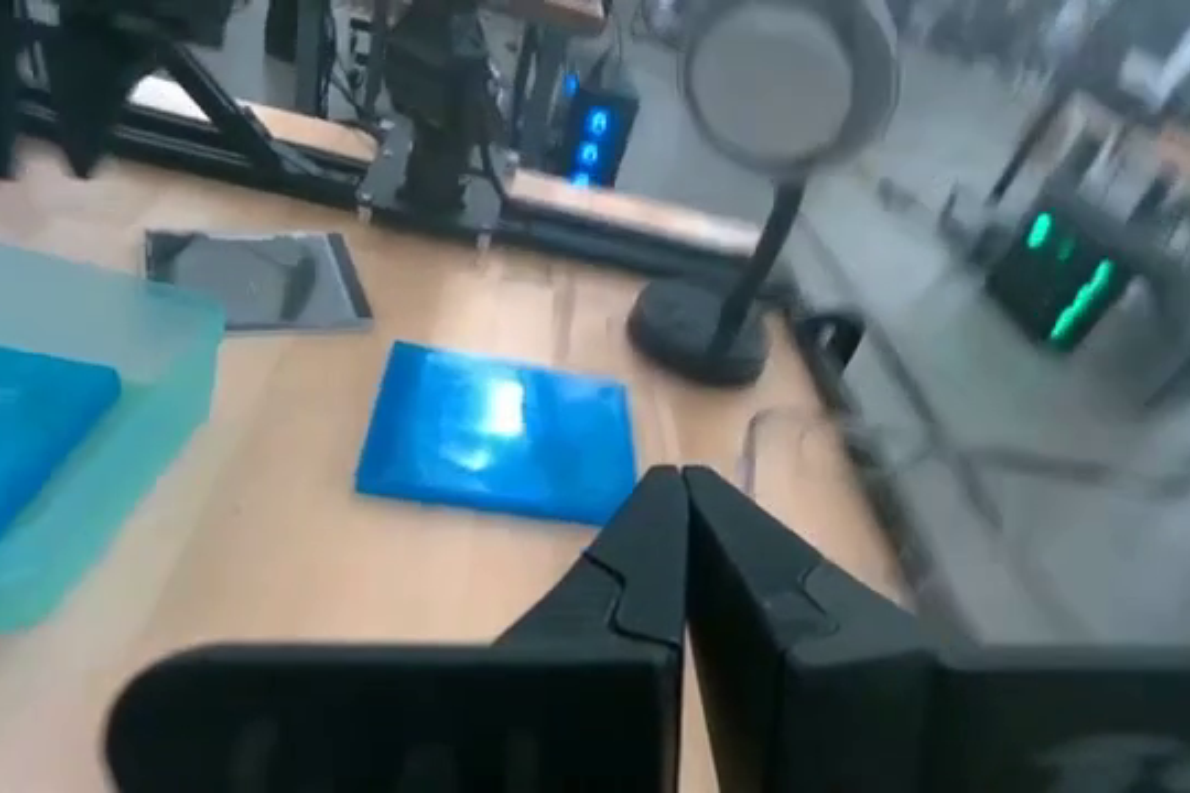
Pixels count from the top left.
The real-world width of the top blue case at (499, 437) is close to 6.7 inches.
From the viewpoint of this photo, the top blue case at (499, 437) is 18.3 inches away.
The vector from the top blue case at (499, 437) to the black lamp-like stand at (695, 327) has a length of 8.7 inches.
